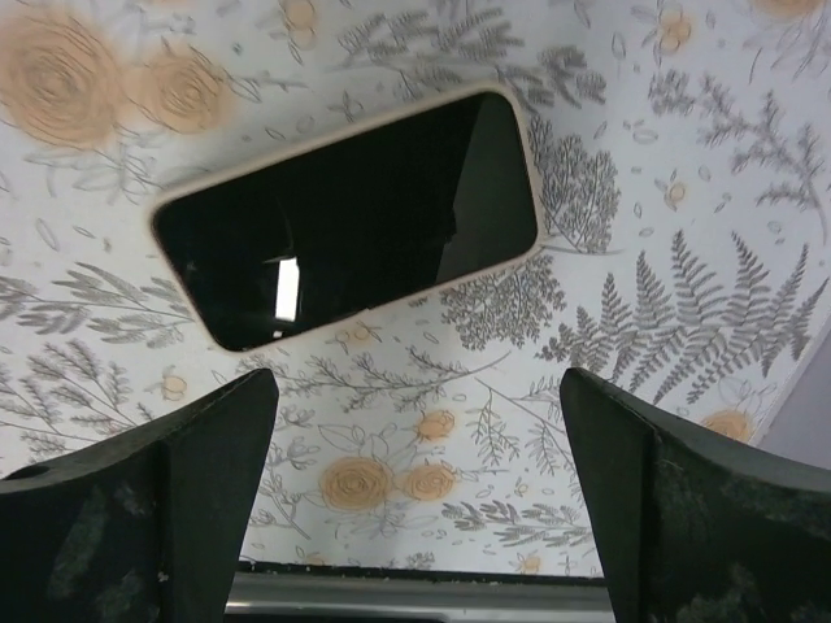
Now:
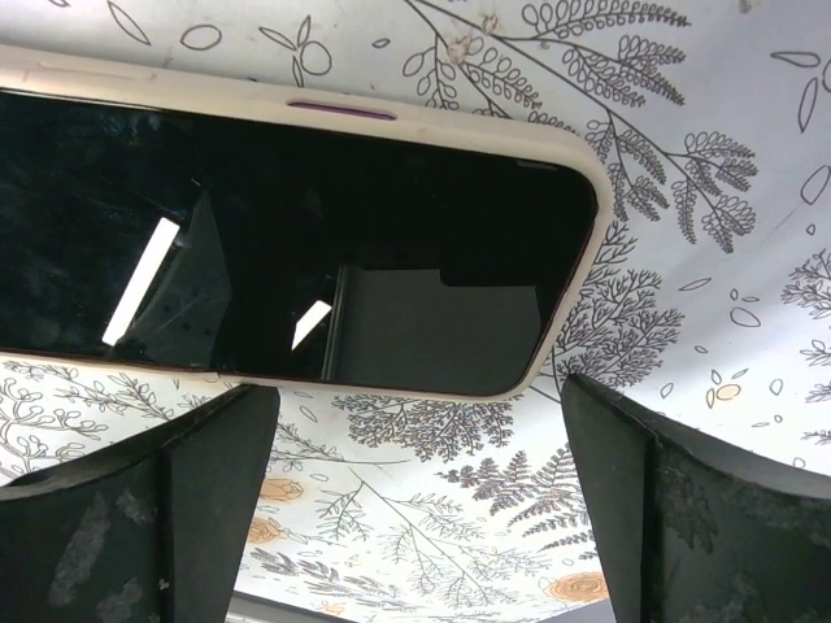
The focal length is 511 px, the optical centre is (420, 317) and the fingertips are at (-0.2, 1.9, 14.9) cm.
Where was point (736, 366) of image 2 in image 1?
[667, 171]
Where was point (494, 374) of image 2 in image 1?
[520, 235]
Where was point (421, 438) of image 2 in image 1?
[508, 325]
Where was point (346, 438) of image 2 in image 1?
[461, 349]
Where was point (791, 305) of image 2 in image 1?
[664, 115]
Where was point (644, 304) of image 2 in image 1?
[581, 156]
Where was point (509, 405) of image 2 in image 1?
[549, 270]
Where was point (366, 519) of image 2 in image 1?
[509, 430]
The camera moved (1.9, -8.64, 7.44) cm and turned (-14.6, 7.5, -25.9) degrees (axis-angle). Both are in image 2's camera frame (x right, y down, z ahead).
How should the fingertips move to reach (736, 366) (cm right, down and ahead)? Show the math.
Match in image 1: (667, 171)
Lens distortion: small
With the camera's turn undone = (667, 171) rotated by (14.6, -7.5, 25.9) degrees = (674, 151)
Disparity in y = 151 - 366 = -215 px
Pixels from centre = 151 - 317 = -166 px
Depth = (focal length · move down - pixels from centre · move ahead) / disparity = (511 · (-8.64) - (-166) · 7.44) / (-215) = (-4415.04 - (-1235.04)) / (-215) = -3180 / (-215) = 14.8 cm
Right of the camera ≈ 9.3 cm
Down from the camera ≈ 1.5 cm
From the fingertips = (right, down, depth) - fingertips = (9.3, 1.5, 14.8) - (-0.2, 1.9, 14.9) = (9.5, -0.4, -0.1) cm
Would the fingertips close on that exact spot? no
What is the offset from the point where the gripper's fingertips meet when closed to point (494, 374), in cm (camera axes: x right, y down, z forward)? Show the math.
Match in image 1: (520, 235)
Lens distortion: small
With the camera's turn undone = (520, 235) rotated by (14.6, -7.5, 25.9) degrees = (515, 142)
Disparity in y = 142 - 374 = -232 px
Pixels from centre = 142 - 317 = -175 px
Depth = (focal length · move down - pixels from centre · move ahead) / disparity = (511 · (-8.64) - (-175) · 7.44) / (-232) = (-4415.04 - (-1302)) / (-232) = -3113.04 / (-232) = 13.4 cm
Right of the camera = (x - centre x) · depth / focal length = (494 - 420) · 13.4 / 511 = 1.9 cm
Down from the camera = (y - centre y) · depth / focal length = (374 - 317) · 13.4 / 511 = 1.5 cm
From the fingertips = (right, down, depth) - fingertips = (1.9, 1.5, 13.4) - (-0.2, 1.9, 14.9) = (2.1, -0.4, -1.5) cm
Would the fingertips close on that exact spot? maybe
